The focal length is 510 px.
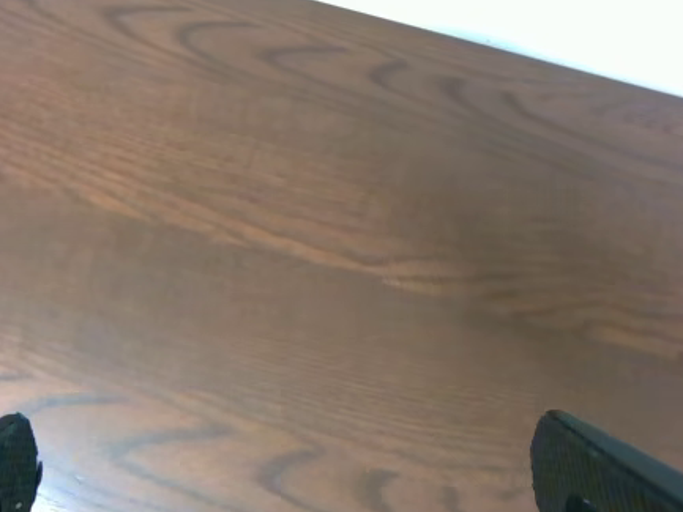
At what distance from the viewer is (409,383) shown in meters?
0.516

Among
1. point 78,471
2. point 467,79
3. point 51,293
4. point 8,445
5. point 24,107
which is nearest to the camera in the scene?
point 8,445

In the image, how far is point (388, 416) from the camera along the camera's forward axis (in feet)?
1.644

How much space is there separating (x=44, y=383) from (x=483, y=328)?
1.434 ft

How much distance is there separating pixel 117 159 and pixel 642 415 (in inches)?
23.97

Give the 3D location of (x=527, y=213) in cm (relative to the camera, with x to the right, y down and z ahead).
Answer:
(20.8, -4.8, 61.1)

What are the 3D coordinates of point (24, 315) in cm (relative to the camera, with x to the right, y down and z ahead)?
(-30.6, 5.8, 45.9)

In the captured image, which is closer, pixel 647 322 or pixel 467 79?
pixel 647 322

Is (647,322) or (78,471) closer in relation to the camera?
(78,471)

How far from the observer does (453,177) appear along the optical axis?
0.608m

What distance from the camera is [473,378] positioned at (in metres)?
0.532

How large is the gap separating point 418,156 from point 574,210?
0.190 metres

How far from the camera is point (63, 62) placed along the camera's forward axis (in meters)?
0.559

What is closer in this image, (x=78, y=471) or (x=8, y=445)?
(x=8, y=445)

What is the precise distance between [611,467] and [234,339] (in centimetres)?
44.3

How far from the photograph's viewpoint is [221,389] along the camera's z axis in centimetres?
47.6

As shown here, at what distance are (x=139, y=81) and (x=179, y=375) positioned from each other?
342 millimetres

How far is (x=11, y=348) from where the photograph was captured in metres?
0.447

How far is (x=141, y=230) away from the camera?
51.1 centimetres

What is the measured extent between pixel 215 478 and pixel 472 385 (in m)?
0.266

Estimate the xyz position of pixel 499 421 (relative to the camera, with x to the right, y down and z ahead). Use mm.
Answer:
(153, 163, 522)

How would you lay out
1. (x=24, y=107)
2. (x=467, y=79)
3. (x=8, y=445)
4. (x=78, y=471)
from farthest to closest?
(x=467, y=79) → (x=24, y=107) → (x=78, y=471) → (x=8, y=445)

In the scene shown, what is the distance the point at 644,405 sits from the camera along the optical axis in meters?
0.560
